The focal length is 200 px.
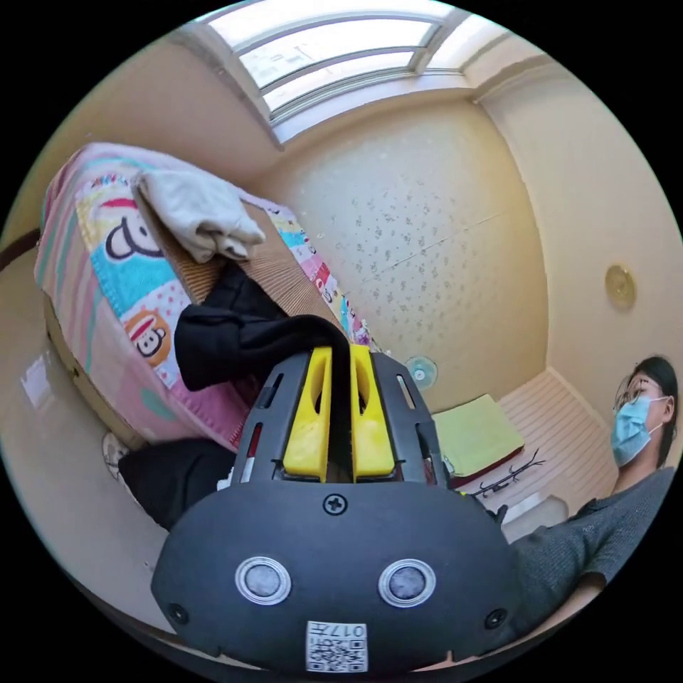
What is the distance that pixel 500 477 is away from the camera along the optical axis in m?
1.982

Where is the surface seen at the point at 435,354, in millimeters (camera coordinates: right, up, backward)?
(1162, -60, -2462)

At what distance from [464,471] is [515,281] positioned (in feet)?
8.378

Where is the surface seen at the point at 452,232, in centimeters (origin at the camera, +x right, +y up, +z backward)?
(115.1, 125.6, -176.0)

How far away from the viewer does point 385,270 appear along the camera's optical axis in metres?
1.983

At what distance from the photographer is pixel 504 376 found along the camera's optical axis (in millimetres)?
2668

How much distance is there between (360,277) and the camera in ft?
6.594

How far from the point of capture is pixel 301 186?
1524 mm

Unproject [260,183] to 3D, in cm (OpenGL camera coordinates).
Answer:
(-83.0, 162.5, -146.0)

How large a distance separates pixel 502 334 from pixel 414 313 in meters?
1.454

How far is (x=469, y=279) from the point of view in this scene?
2.011 meters

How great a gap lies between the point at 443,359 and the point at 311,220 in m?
2.282

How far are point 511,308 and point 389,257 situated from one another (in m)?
1.876

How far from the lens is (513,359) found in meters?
2.533

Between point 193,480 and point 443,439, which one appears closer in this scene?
point 193,480

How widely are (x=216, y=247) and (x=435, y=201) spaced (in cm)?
215.1

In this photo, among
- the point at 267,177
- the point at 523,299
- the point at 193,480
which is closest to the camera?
the point at 193,480

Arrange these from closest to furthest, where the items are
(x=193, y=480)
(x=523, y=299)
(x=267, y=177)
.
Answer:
1. (x=193, y=480)
2. (x=267, y=177)
3. (x=523, y=299)

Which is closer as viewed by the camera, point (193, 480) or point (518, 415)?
point (193, 480)

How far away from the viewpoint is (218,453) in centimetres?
28.2

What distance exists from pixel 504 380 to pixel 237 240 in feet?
12.379

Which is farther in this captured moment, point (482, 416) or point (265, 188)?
point (482, 416)

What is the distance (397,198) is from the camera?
160.5 cm
